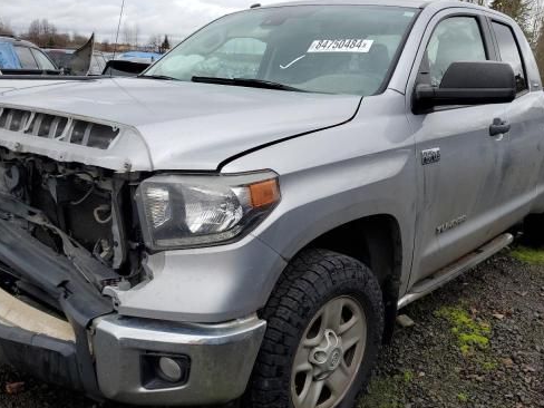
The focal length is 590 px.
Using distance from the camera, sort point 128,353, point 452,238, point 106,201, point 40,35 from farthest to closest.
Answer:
point 40,35 > point 452,238 > point 106,201 > point 128,353

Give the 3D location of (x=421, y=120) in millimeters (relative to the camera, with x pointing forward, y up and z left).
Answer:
(2712, 380, -687)

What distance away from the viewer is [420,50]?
2.85 m

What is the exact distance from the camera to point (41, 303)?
7.37ft

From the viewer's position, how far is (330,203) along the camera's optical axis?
2136 mm

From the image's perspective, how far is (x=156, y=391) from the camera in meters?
1.86

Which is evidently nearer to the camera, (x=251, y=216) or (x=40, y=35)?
(x=251, y=216)

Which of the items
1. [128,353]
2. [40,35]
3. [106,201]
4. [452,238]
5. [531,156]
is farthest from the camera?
[40,35]

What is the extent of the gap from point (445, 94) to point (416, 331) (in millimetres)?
1501

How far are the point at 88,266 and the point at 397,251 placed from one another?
4.44 feet

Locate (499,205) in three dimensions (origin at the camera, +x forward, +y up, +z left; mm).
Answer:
(3635, -11, -1403)

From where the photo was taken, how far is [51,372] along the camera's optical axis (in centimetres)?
192

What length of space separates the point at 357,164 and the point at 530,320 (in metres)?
2.16

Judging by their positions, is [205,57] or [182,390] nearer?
[182,390]

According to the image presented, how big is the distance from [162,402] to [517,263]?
3719 millimetres

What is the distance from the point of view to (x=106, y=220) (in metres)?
2.17

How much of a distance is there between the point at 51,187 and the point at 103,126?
1.47 ft

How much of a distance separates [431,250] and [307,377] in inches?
41.9

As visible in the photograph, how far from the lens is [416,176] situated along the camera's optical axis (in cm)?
262

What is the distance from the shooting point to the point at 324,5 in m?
3.34

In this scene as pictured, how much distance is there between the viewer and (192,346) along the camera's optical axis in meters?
1.77

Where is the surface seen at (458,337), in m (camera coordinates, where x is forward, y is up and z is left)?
(3.44, -0.78, -1.10)

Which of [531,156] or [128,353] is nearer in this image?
[128,353]
